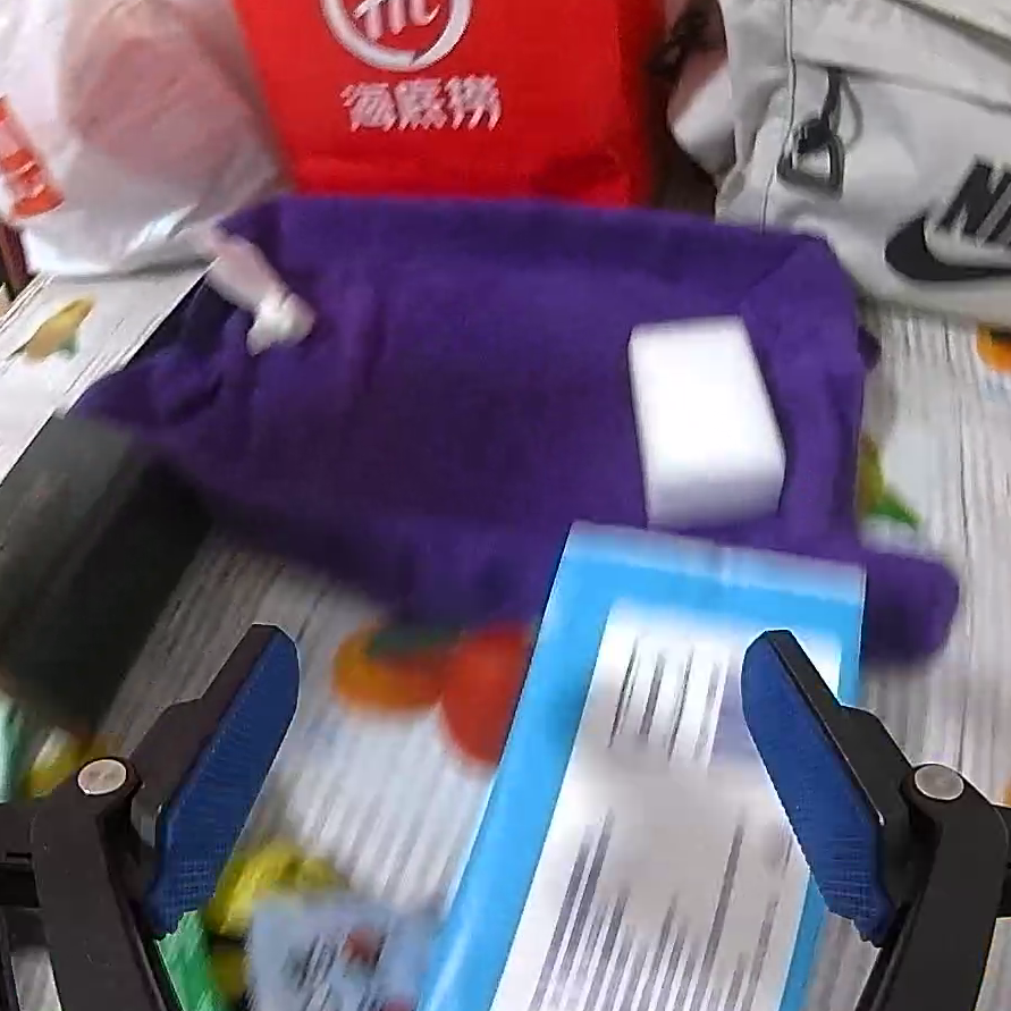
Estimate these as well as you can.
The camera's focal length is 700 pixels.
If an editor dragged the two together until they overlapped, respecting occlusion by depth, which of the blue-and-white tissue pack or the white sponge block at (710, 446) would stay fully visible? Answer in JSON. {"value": "the blue-and-white tissue pack"}
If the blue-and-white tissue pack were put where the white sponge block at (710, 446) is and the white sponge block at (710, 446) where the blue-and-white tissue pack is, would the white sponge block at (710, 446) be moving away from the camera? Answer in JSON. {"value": "no"}
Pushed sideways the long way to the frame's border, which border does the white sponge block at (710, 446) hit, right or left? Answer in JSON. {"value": "left"}
